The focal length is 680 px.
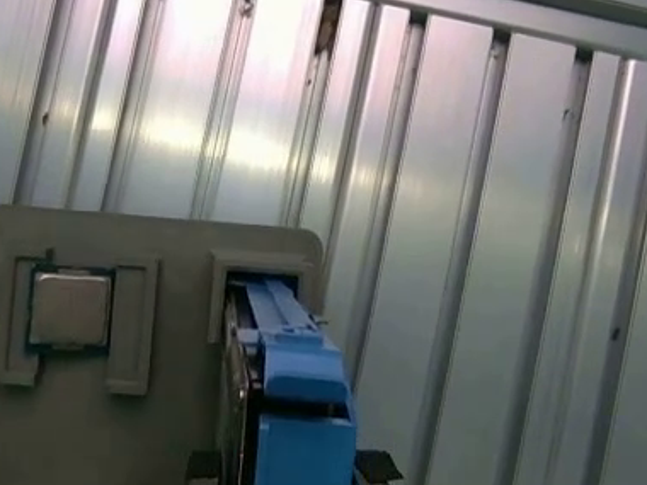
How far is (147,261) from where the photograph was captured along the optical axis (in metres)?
0.29

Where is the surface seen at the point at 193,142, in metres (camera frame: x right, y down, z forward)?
(-0.059, -0.046, 0.302)

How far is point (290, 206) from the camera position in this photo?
309 mm

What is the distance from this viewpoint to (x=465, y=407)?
321 millimetres

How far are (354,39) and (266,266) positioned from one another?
12.1 cm

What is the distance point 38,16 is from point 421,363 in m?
0.24

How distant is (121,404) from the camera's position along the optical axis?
0.29 meters

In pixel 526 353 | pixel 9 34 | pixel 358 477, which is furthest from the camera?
pixel 526 353

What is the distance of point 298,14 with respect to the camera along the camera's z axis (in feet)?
1.01

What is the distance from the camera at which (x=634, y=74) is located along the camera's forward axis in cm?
33.1

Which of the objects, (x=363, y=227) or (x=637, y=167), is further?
(x=637, y=167)

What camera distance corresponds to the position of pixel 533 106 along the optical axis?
1.070ft

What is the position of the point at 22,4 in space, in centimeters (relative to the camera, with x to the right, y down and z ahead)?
(-13.7, -10.9, 29.0)

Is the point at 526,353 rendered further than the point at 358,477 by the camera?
Yes

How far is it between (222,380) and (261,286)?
57mm

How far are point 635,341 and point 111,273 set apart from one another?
0.24 meters

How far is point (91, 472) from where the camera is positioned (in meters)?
0.29

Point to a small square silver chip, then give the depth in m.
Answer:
(68, 307), 0.276 m
